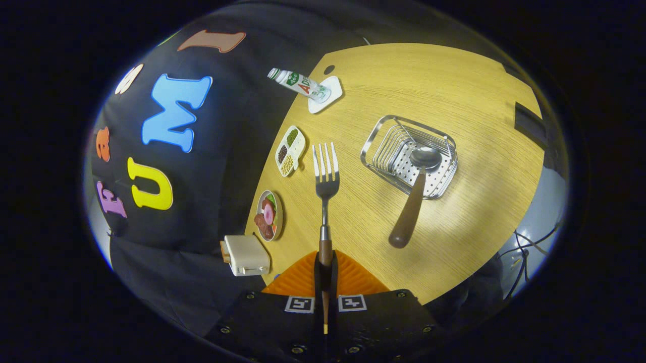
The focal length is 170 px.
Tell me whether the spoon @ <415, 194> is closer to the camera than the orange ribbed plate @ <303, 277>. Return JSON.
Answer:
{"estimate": false}
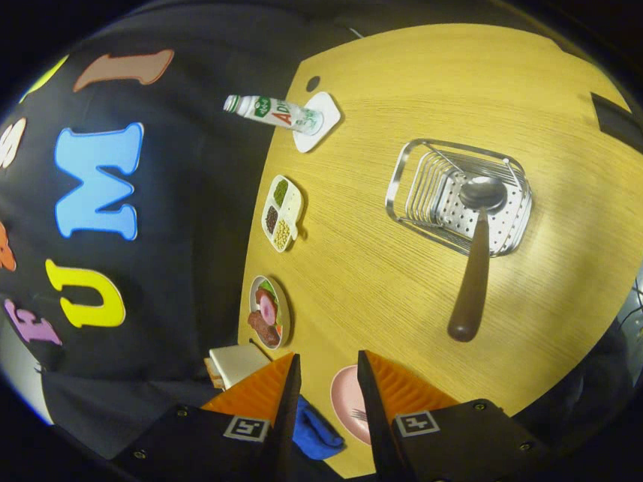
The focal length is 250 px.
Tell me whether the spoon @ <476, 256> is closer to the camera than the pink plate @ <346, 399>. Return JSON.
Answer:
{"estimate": true}
